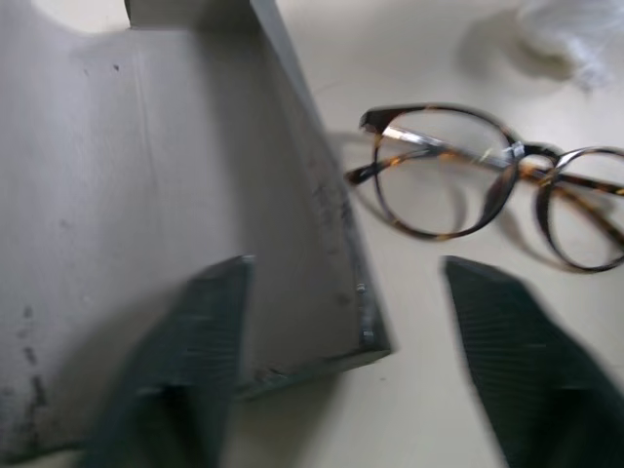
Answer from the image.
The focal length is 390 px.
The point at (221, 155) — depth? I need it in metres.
approx. 0.147m
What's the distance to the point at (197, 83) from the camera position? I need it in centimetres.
approx. 16.1cm
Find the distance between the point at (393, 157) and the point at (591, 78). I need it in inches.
approx. 5.6in
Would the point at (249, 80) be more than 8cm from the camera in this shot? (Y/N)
Y
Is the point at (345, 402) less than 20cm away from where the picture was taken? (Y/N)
Y
